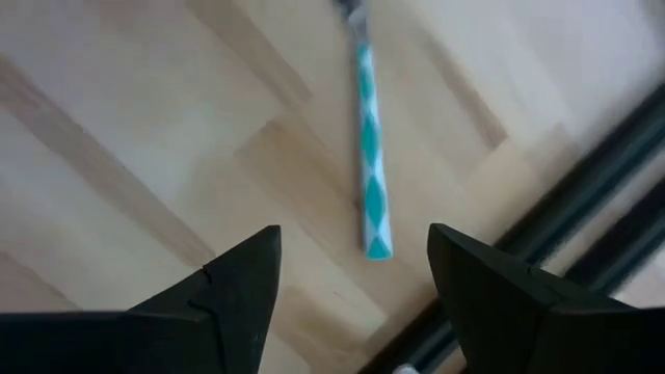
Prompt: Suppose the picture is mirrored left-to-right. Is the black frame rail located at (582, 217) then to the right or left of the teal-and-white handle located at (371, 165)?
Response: left

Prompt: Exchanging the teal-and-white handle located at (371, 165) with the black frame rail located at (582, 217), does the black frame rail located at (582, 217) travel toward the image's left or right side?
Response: left

